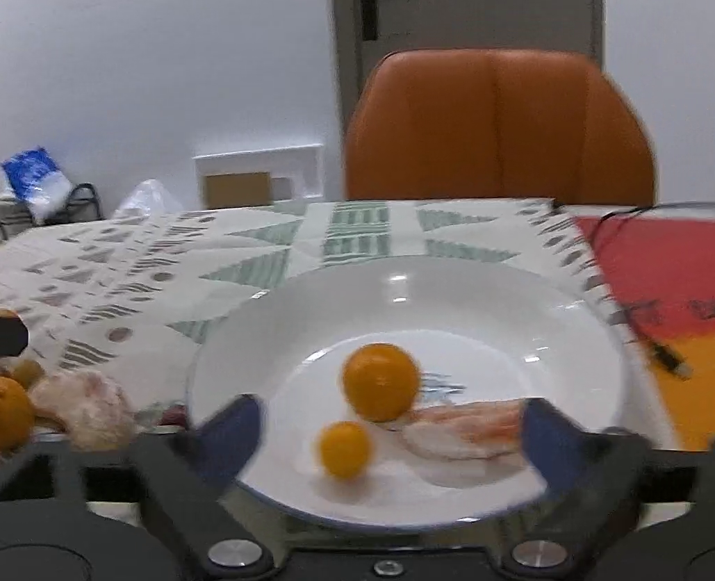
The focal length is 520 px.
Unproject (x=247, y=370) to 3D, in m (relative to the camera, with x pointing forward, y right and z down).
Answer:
(0.268, -0.058, 0.042)

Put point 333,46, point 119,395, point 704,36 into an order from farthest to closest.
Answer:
1. point 333,46
2. point 704,36
3. point 119,395

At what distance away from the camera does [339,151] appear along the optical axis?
173.7cm

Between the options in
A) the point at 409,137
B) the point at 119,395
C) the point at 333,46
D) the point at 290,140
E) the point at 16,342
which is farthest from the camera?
the point at 290,140

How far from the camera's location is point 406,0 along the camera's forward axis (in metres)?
1.483

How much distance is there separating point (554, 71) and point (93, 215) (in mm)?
1810

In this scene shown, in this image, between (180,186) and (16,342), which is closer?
(16,342)

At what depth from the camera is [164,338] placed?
33.6 centimetres

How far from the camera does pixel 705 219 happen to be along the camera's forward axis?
476 millimetres

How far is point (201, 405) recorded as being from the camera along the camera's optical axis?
8.82 inches

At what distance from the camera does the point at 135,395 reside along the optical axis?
0.940 ft

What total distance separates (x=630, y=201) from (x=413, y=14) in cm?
112.5

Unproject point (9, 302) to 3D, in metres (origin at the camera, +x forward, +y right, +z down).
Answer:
(0.411, -0.330, 0.013)

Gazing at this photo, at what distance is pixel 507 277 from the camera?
1.002 ft

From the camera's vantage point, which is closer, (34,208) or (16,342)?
(16,342)

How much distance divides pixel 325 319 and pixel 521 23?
155.8cm

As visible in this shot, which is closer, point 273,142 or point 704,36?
point 704,36

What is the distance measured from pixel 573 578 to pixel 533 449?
0.064 m

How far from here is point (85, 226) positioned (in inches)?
23.40

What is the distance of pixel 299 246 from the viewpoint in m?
0.453

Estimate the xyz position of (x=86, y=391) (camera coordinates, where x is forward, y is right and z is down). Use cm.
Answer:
(26.7, -15.7, 5.9)

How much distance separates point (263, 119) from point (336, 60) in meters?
0.326

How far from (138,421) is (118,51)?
1.831 m
